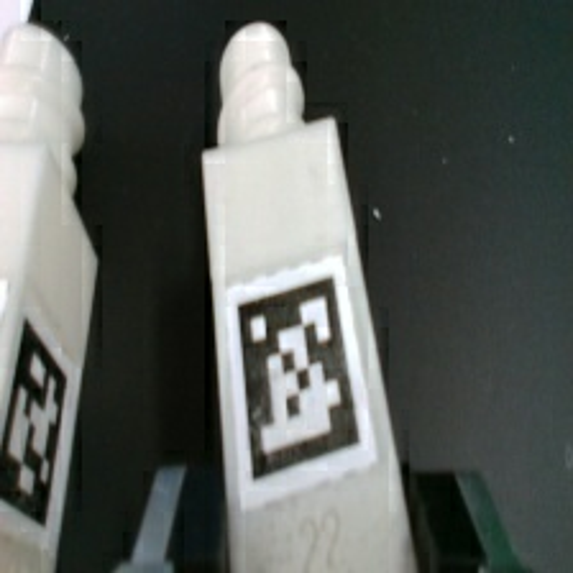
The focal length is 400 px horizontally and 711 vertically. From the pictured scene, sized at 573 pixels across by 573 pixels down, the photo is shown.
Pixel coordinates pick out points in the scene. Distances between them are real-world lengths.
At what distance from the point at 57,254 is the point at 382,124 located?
94mm

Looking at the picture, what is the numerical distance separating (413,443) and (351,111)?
0.062 metres

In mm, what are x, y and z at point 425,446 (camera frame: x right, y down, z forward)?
(34, 24, 103)

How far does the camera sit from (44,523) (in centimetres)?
8.6

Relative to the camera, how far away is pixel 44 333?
8.5 cm

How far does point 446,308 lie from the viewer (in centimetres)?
11.4

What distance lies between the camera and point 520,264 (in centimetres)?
11.9

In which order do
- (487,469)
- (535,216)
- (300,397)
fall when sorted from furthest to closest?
(535,216)
(487,469)
(300,397)

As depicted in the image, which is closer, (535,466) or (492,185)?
(535,466)

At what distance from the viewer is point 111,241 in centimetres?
11.4

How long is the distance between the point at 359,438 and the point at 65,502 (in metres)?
0.069

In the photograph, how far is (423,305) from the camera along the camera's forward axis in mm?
114

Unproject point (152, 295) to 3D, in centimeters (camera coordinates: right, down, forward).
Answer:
(-3.8, 0.2, 11.0)

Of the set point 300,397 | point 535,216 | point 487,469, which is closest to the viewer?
point 300,397

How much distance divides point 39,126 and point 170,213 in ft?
0.111

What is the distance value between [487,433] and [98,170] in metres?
0.116

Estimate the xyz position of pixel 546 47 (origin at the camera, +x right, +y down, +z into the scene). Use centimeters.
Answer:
(9.1, -4.7, 14.3)

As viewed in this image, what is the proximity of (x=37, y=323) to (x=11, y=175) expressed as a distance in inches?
0.69

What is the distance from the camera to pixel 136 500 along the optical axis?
0.315 ft

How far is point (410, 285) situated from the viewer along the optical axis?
0.378 feet

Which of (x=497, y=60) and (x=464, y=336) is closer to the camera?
(x=464, y=336)

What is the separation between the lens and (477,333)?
11.2 cm
